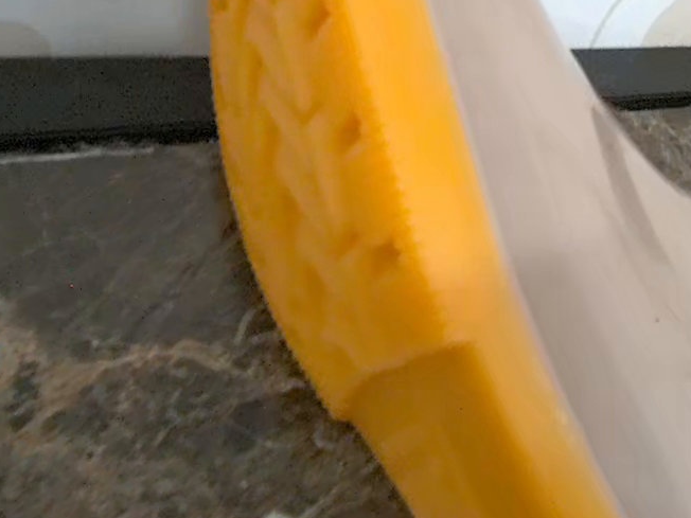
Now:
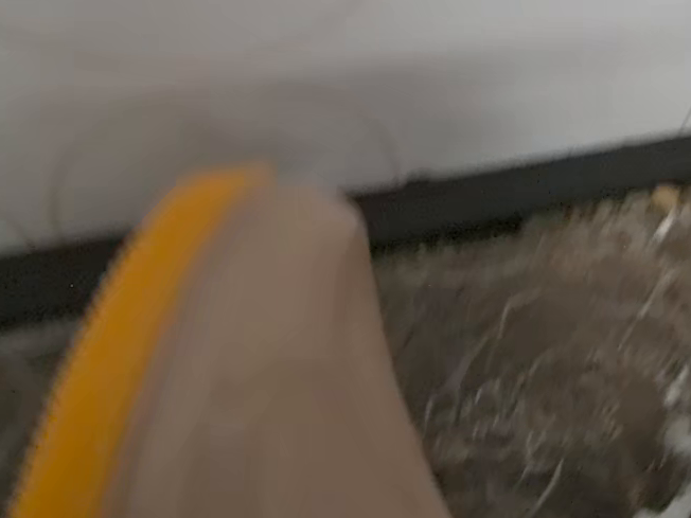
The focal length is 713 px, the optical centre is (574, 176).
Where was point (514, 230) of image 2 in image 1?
hidden
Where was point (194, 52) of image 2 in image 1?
out of view
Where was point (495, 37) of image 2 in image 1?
out of view
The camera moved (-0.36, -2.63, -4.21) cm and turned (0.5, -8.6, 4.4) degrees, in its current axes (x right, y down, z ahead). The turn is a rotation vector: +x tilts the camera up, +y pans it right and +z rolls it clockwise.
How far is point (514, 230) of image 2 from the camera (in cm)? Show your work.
In image 1: hidden, so can't triangulate
Depth ~ 25.4 cm
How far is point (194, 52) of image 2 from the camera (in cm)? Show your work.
In image 1: out of view, so can't triangulate
Depth ~ 18.9 cm
